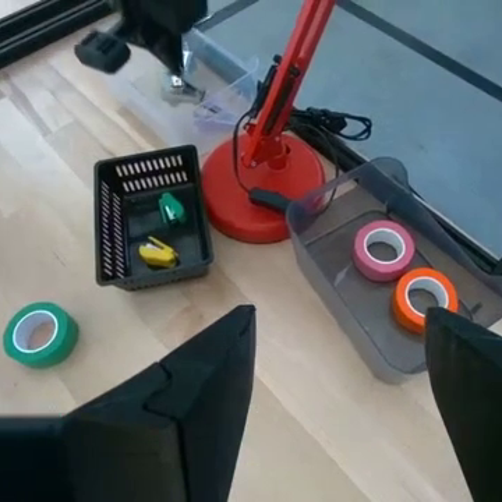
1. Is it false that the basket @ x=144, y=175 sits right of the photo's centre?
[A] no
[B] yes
[B]
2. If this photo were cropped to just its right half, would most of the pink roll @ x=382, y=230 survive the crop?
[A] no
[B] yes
[B]
